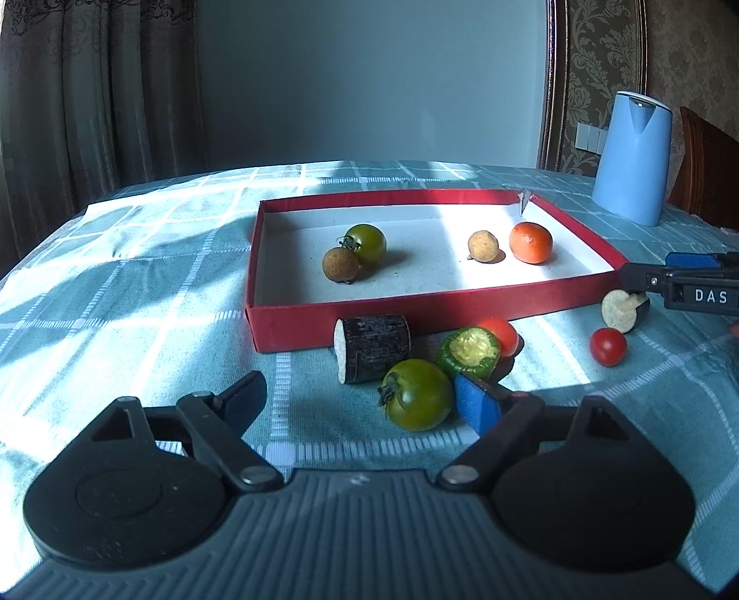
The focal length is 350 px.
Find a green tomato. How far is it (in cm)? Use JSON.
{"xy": [367, 243], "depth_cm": 26.4}
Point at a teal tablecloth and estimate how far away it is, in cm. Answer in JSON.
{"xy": [139, 277], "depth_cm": 26.8}
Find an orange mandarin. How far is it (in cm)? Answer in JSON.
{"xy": [530, 243], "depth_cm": 28.2}
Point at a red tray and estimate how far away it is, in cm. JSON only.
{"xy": [462, 307], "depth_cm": 20.5}
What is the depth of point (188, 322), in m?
0.218
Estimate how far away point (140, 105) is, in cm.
73.4
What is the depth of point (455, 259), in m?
0.297
